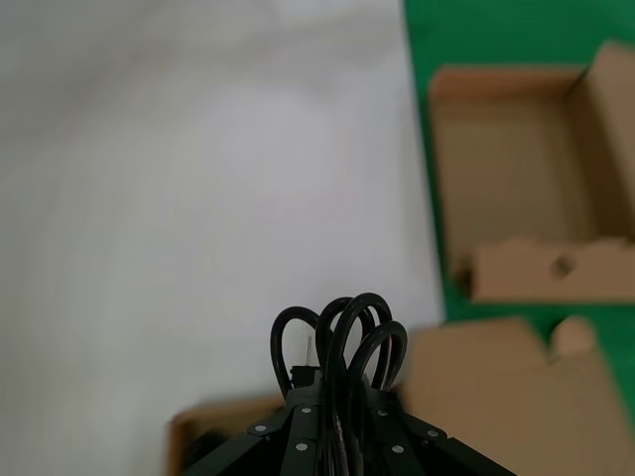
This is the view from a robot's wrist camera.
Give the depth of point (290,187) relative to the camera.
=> 42.9cm.
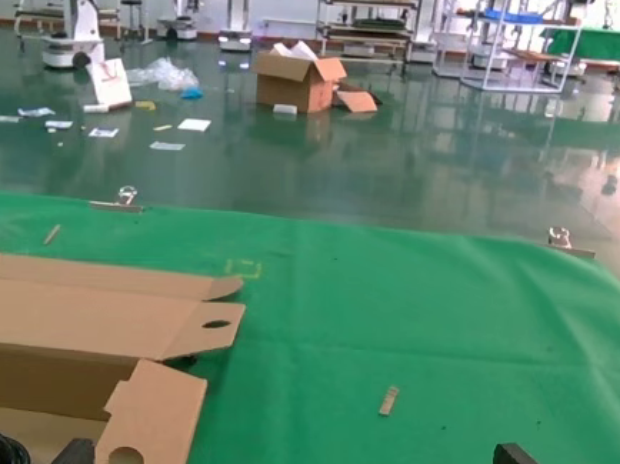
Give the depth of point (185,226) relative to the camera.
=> 71.0cm.
